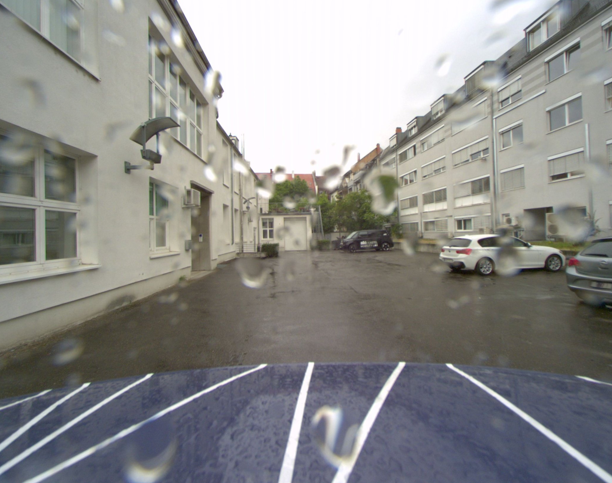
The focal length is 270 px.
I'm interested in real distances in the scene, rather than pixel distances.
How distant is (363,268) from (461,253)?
4434 mm

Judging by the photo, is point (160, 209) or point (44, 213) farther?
point (160, 209)

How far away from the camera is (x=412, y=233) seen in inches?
1269

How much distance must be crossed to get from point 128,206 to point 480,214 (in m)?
24.0

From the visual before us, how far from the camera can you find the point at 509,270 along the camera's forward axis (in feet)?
30.6

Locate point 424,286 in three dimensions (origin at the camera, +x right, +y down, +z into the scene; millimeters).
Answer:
(3765, 1399, 8487)

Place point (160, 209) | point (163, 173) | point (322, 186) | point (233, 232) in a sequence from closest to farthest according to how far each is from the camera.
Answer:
point (163, 173), point (160, 209), point (233, 232), point (322, 186)

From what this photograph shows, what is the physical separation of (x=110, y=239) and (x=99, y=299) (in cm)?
121

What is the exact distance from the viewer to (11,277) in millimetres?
4104

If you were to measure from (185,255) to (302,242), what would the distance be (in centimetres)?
2070

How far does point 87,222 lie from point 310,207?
2915 centimetres

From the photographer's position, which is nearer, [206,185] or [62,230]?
[62,230]

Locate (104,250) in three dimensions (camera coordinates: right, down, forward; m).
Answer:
(-4.05, 0.17, 5.54)

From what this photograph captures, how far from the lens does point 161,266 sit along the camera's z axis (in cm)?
775

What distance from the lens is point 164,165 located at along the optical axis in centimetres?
786

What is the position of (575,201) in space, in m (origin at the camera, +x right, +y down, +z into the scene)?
(15.19, -2.29, 14.66)

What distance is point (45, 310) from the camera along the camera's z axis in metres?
4.29

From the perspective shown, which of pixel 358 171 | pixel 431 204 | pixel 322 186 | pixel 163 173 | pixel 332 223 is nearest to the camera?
pixel 163 173

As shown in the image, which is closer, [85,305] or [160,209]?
[85,305]

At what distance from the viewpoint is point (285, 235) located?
29536 mm

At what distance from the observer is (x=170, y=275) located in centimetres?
821

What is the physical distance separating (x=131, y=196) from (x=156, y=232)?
251 centimetres

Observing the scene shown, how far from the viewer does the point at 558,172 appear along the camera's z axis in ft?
51.0
